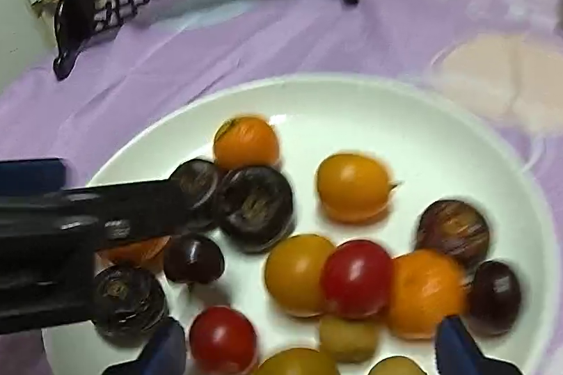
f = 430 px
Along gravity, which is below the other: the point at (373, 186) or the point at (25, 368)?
point at (25, 368)
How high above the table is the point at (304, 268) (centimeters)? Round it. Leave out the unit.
4
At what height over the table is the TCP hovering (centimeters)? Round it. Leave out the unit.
6
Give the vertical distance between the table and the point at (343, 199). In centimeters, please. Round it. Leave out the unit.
3
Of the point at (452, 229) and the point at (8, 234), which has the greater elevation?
point at (8, 234)
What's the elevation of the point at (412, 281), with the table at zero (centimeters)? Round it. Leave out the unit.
3
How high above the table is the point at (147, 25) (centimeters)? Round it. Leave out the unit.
0
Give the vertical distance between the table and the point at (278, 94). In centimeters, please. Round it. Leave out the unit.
3
